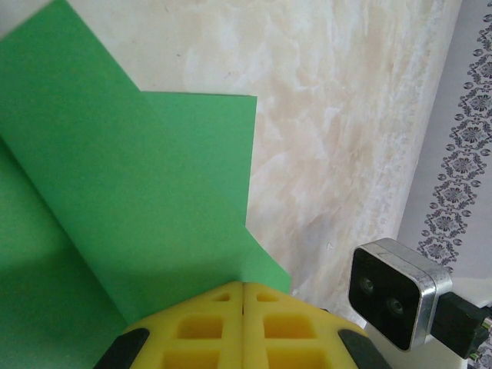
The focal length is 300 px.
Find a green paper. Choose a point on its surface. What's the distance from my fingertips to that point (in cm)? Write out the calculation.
Where the fingertips would meet: pixel (243, 297), depth ≈ 9.4 cm
Green paper: pixel (154, 230), depth ≈ 6.6 cm
Ahead = object depth − fingertip depth = 6.6 − 9.4 = -2.8 cm
Right of the fingertips ≈ -2.0 cm
Down from the fingertips ≈ -2.5 cm
Distance = √(ahead² + right² + down²) = √((-2.8)² + (-2.0)² + (-2.5)²) = 4.3 cm
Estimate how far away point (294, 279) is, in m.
0.180
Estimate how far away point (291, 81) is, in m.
0.122
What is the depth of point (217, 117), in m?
0.090
